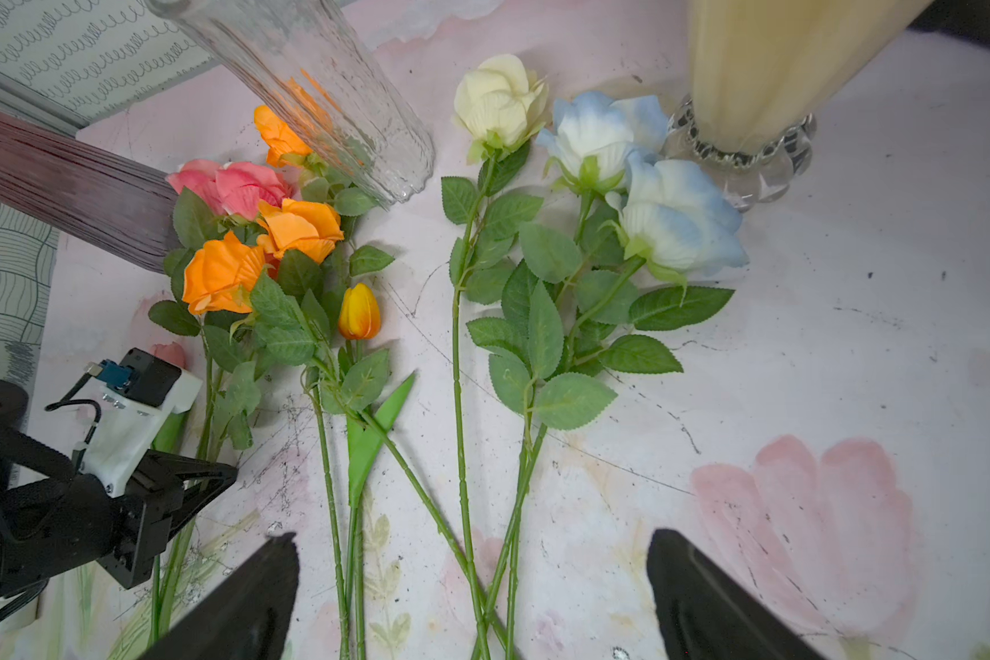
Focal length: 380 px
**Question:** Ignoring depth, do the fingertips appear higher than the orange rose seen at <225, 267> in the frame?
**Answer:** No.

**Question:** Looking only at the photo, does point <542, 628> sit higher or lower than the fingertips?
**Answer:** In the photo, point <542, 628> appears lower than the fingertips.

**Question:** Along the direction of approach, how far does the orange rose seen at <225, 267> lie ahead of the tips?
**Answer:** Estimated 22.9 cm.

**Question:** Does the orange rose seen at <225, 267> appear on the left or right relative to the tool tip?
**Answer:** I'd say left.

